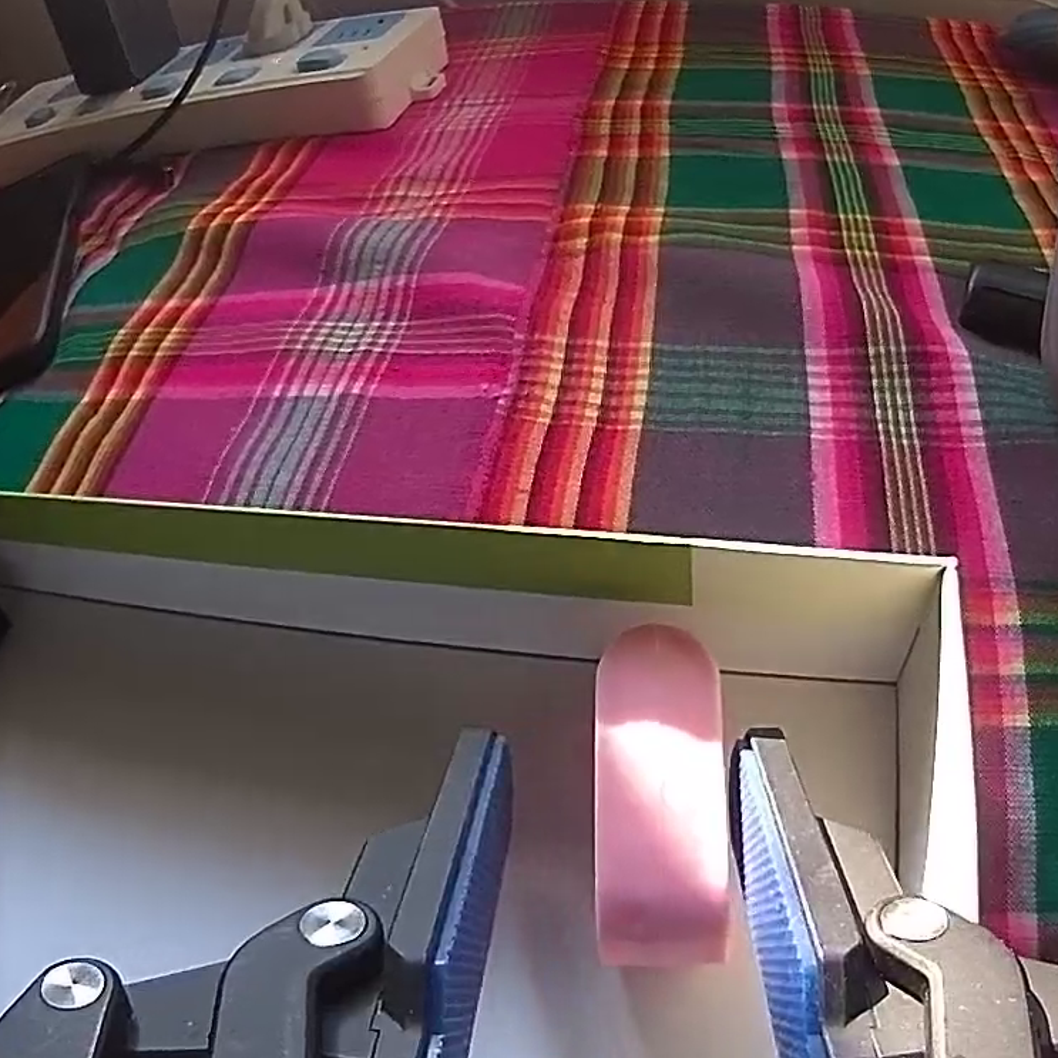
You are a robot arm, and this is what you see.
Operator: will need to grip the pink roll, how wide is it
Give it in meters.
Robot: 0.017 m
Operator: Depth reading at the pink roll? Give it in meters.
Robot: 0.113 m
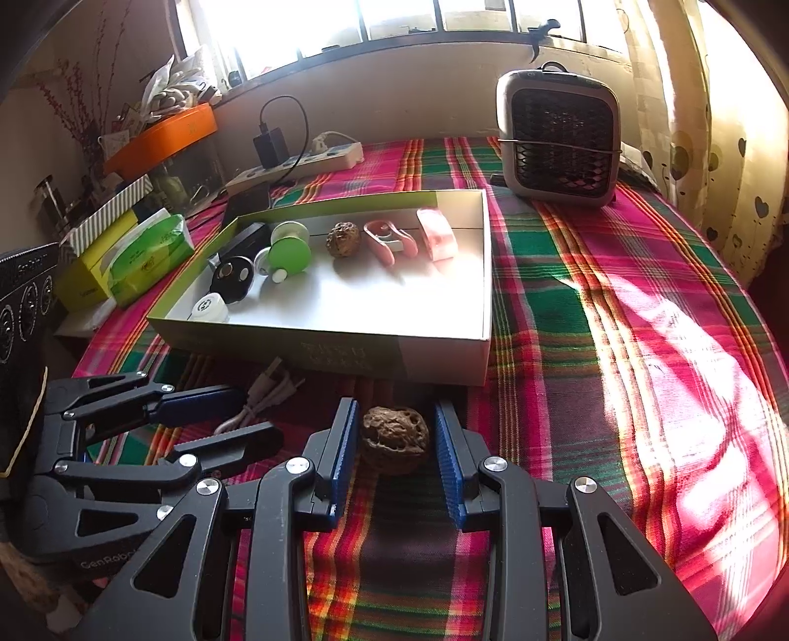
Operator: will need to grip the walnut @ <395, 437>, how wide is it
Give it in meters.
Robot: 0.026 m
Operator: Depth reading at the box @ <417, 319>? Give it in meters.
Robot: 0.178 m
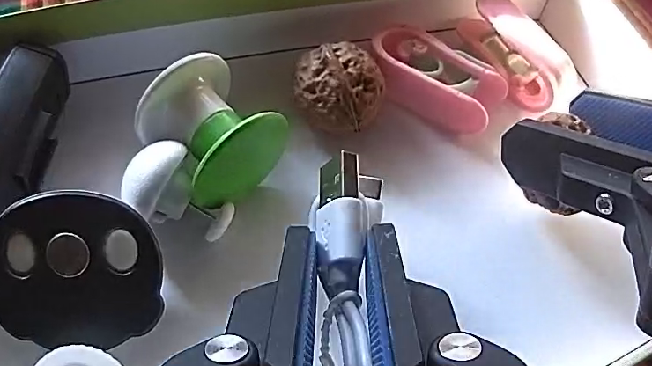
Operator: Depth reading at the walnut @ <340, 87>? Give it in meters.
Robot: 0.162 m
